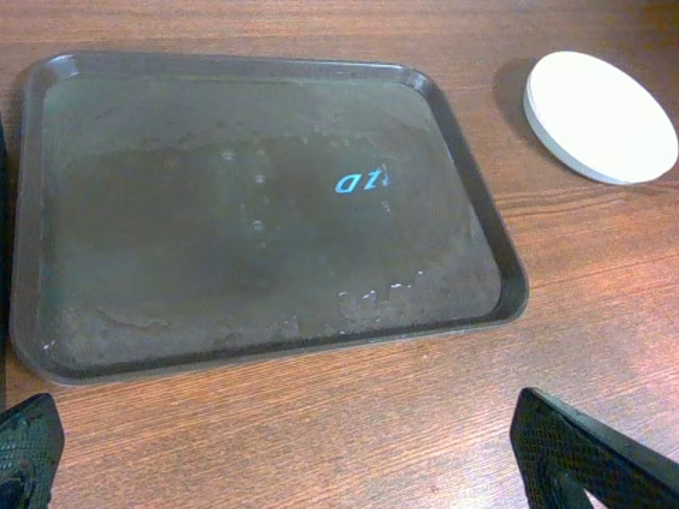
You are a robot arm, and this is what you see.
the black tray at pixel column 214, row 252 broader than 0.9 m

No.

